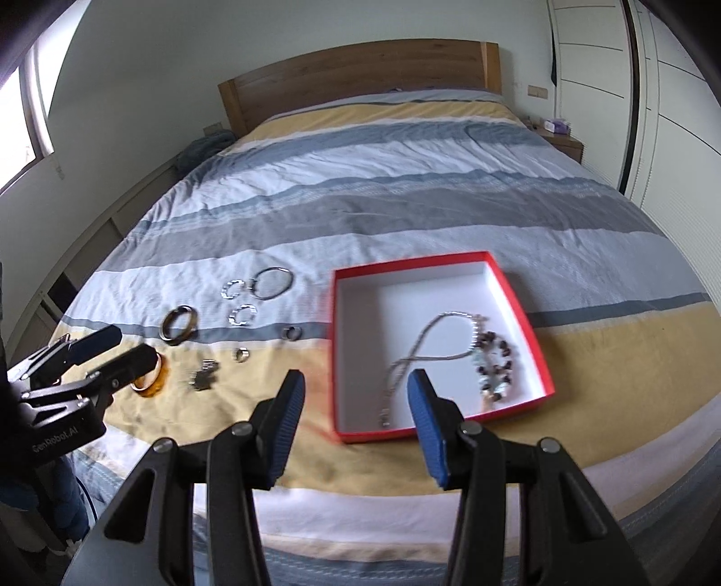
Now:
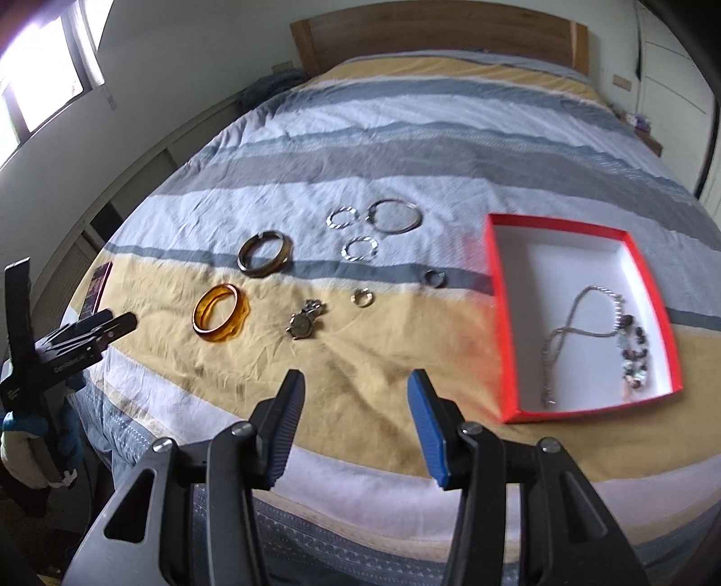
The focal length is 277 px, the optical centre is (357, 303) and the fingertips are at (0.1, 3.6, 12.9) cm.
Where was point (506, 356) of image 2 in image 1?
[335, 390]
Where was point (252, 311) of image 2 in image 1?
[171, 371]
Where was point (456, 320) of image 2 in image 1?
[305, 365]
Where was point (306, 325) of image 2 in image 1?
[204, 379]
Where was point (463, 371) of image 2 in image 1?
[308, 404]
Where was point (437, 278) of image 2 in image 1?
[294, 332]
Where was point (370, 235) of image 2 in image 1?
[251, 302]
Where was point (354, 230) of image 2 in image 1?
[240, 299]
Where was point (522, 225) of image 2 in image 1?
[367, 273]
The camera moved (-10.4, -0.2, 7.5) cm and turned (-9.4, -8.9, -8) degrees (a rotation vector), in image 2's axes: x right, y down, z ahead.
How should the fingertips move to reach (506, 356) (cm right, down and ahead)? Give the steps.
Same point in image 1: (335, 390)
Lens distortion: too large to triangulate
Estimated depth ≈ 18.9 cm
Right of the camera ≈ 11.5 cm
Down from the camera ≈ 4.1 cm
Offset = (right, down, depth) - fingertips = (11.5, 4.1, 18.9) - (0.1, 3.6, 12.9) = (11.4, 0.5, 6.0) cm
Between the fingers? no
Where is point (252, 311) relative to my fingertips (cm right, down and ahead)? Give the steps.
Same point in image 1: (171, 371)
Lens distortion: too large to triangulate
Estimated depth ≈ 29.4 cm
Right of the camera ≈ -11.7 cm
Down from the camera ≈ 0.8 cm
Offset = (right, down, depth) - fingertips = (-11.7, 0.8, 29.4) - (0.1, 3.6, 12.9) = (-11.8, -2.8, 16.5) cm
Between the fingers? no
